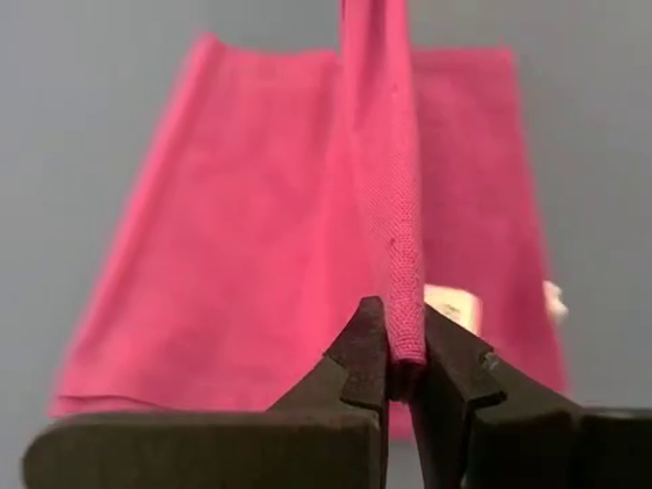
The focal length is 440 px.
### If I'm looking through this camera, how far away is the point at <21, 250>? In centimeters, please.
24 cm

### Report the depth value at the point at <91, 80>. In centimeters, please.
30 cm

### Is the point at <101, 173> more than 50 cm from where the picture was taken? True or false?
false

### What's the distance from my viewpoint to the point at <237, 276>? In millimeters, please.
223 mm

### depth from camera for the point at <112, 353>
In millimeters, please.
201 mm

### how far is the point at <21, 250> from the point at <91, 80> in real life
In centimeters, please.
13 cm

